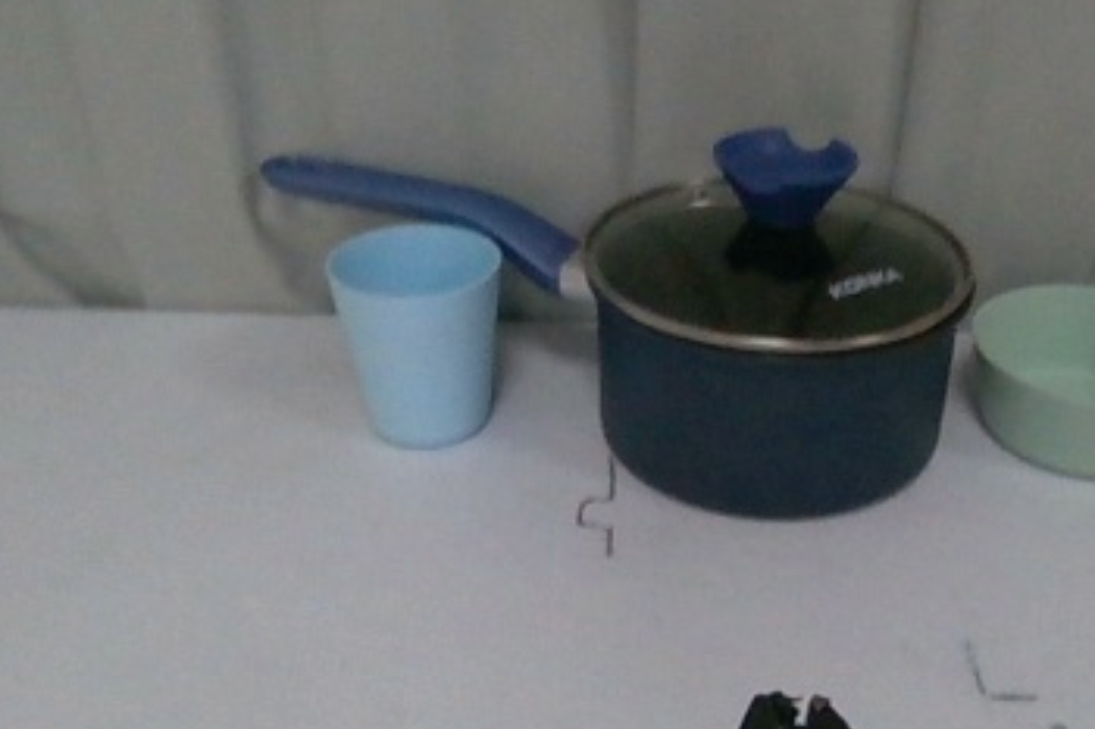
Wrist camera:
Q: How long would the light blue cup at pixel (436, 308) be if I held it up to a ruler? A rough figure will do.
A: Approx. 10 centimeters
Q: How broad is the light blue cup at pixel (436, 308)? A rough figure will do.
A: Approx. 6 centimeters
Q: Work out how far the light blue cup at pixel (436, 308) is from the camera's viewpoint. A rough figure will do.
A: Approx. 53 centimeters
